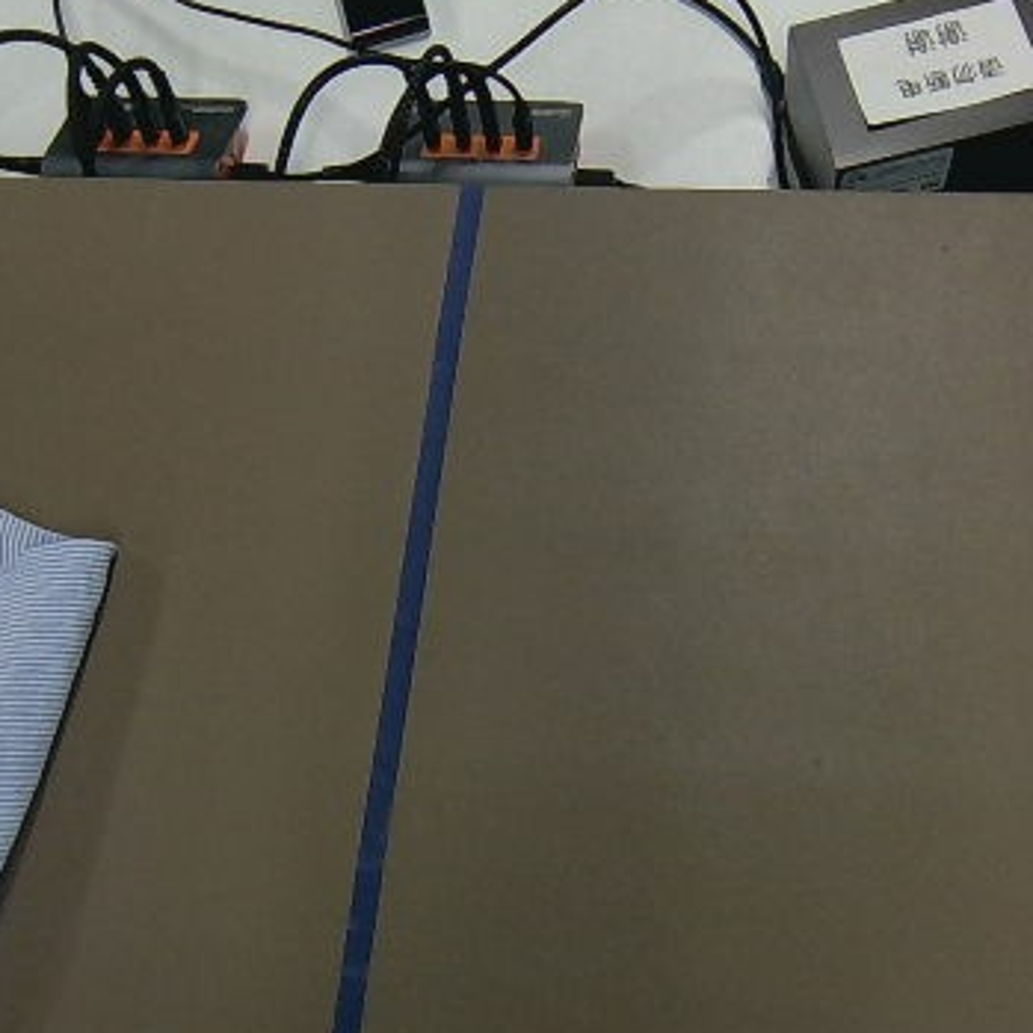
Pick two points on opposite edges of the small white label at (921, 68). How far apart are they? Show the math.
Real size: about 7.9 cm
Edge pixels: (853, 86), (1028, 40)
Size in the image = sqrt((1028 - 853)^2 + (86 - 40)^2) = 181 px
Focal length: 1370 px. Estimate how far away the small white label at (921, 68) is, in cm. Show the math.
Depth = focal length * real size / size in the image = 1370 * 7.9 / 181 = 59.8 cm
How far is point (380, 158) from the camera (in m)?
0.66
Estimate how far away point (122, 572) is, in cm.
53.5
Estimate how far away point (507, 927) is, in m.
0.48
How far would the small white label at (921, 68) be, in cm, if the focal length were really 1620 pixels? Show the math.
Depth = focal length * real size / size in the image = 1620 * 7.9 / 181 = 70.7 cm
